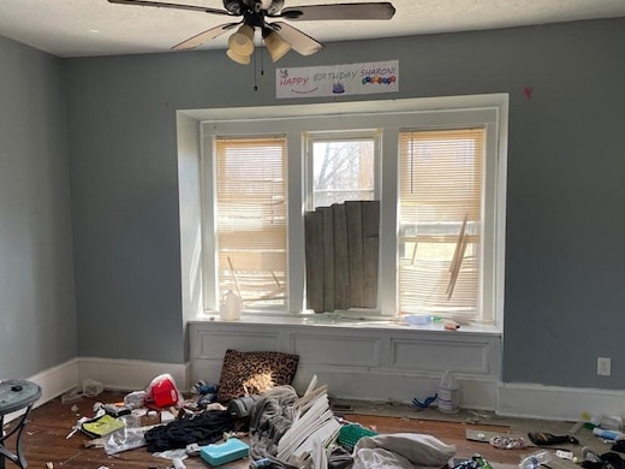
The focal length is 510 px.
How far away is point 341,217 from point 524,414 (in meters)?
1.94

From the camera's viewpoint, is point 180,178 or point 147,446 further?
point 180,178

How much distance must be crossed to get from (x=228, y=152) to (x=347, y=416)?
2319 millimetres

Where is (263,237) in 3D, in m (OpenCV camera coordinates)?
(-0.41, 0.03, 4.27)

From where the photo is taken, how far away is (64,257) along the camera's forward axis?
4079 mm

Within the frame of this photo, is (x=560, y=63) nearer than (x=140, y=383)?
Yes

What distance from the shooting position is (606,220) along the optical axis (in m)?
3.38

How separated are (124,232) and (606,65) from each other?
3642 mm

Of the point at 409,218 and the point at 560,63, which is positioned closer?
the point at 560,63

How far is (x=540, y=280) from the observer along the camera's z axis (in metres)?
3.50

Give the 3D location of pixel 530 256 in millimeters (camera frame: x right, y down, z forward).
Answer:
(1488, 153, 3499)

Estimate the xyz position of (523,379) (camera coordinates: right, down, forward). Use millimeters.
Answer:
(1469, 1011, 3555)

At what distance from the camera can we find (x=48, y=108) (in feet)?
12.8

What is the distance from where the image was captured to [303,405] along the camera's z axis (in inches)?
135

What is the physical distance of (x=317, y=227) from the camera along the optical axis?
13.6 ft

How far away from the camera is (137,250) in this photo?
13.3 ft

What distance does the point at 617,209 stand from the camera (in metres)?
3.36

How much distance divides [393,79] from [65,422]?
3.34m

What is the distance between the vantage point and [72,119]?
13.4 ft

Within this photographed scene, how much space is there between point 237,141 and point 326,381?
6.87 feet

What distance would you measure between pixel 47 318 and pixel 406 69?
3280mm
